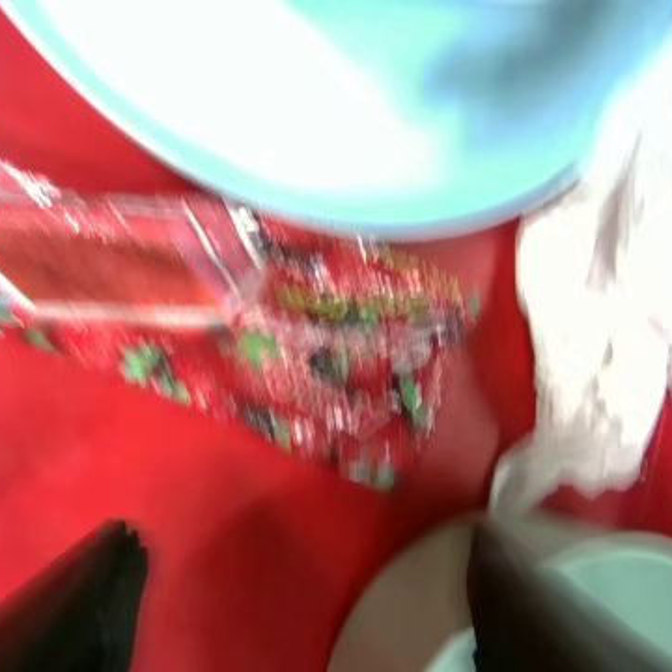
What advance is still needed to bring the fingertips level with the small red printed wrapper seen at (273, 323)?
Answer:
approximately 6 centimeters
